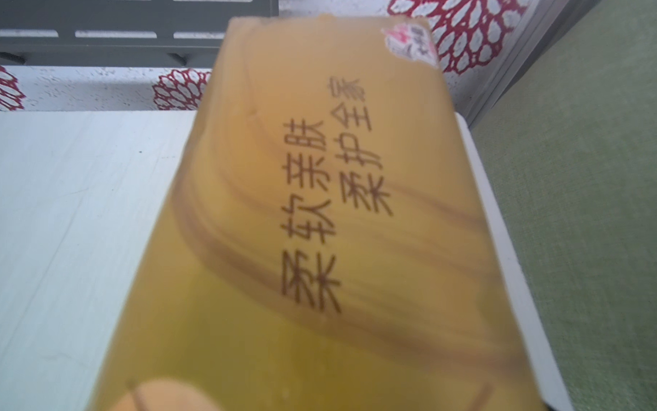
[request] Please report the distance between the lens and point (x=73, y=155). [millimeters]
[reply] roughly 150 mm
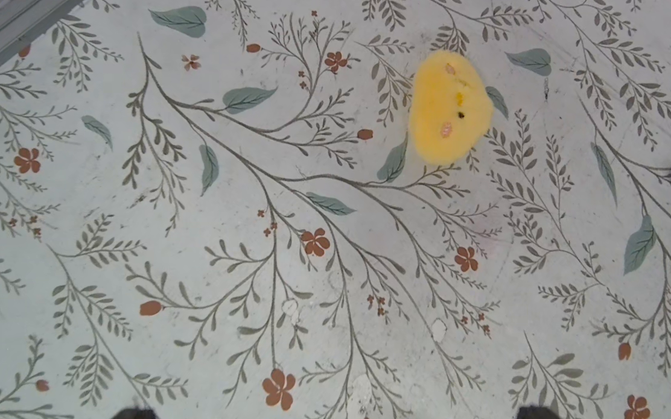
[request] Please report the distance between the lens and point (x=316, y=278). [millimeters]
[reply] roughly 227 mm
